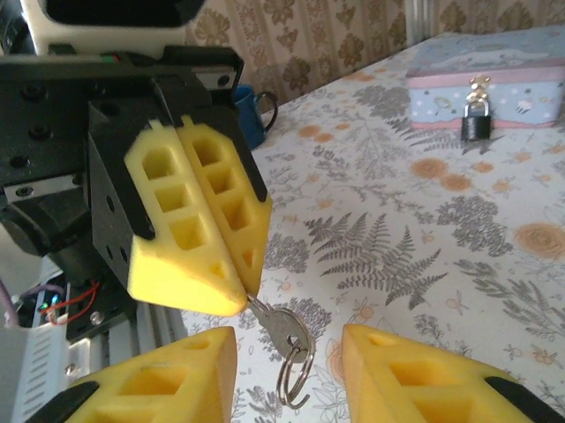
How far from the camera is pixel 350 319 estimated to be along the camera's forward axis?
0.285 metres

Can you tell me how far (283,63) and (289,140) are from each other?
0.259m

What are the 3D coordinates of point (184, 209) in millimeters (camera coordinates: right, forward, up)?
(-31, 107, 1)

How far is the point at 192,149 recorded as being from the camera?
115mm

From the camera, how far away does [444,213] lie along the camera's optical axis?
347 mm

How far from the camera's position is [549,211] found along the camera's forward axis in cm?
31.5

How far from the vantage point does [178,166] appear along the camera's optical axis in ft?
0.361

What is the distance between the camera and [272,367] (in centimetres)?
27.1

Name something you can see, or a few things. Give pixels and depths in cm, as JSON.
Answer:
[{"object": "padlock", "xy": [477, 122], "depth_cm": 41.4}, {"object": "tin", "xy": [485, 74], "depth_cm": 39.8}, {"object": "key", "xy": [278, 325], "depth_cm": 10.6}]

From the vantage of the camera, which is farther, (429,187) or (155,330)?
(429,187)

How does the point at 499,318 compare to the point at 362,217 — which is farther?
the point at 362,217

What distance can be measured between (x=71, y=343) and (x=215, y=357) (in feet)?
1.141

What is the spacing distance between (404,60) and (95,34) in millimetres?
689

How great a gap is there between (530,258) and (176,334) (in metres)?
0.321

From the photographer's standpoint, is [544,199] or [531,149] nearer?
[544,199]

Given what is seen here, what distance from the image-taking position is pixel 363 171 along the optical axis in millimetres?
438

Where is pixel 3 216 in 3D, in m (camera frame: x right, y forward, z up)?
(-0.251, 0.303, -0.005)

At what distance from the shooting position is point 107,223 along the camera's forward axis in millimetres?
112
